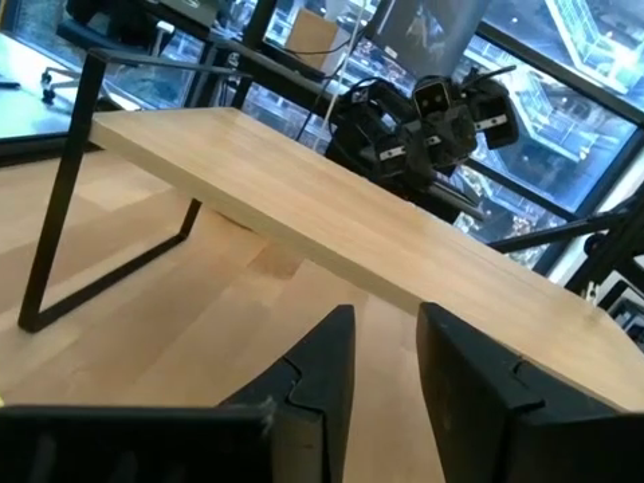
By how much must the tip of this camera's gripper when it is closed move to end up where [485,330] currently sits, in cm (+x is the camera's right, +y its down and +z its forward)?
(7.1, 2.7, 11.5)

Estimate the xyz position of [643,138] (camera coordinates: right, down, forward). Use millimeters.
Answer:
(2508, -801, 3258)

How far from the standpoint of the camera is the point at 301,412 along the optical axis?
0.057 metres

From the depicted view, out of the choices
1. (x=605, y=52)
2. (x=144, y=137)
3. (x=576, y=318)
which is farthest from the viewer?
(x=605, y=52)

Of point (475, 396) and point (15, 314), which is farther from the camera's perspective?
point (15, 314)

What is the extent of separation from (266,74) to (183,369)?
38.11 inches

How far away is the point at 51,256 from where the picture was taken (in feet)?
0.822

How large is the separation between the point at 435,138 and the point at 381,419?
375mm

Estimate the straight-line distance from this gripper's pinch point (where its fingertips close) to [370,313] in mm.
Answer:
399

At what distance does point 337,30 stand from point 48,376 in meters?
1.264

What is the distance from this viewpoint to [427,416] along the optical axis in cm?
38.2

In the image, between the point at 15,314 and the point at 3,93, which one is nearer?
the point at 15,314

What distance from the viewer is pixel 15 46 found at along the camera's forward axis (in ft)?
9.751

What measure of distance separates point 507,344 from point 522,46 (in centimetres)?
368.5

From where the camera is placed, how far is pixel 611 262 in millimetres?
667

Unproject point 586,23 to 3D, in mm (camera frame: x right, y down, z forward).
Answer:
(1974, -1624, 3134)

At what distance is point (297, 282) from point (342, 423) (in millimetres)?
403

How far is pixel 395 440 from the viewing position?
33.8 centimetres

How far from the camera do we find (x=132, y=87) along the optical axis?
3239 mm

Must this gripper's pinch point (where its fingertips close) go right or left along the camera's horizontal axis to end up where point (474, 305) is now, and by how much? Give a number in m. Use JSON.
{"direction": "right", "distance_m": 0.074}

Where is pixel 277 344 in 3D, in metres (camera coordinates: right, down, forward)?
(-0.038, 0.088, 0.374)

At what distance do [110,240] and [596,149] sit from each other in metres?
3.816

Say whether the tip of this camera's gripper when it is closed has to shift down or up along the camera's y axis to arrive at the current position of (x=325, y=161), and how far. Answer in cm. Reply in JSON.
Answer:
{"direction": "up", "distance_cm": 9.0}

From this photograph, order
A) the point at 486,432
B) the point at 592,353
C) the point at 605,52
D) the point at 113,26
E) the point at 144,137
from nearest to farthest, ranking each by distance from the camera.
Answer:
1. the point at 486,432
2. the point at 144,137
3. the point at 592,353
4. the point at 113,26
5. the point at 605,52

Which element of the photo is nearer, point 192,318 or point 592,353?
point 592,353

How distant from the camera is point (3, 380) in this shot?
0.786ft

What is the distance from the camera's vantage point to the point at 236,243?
0.495 meters
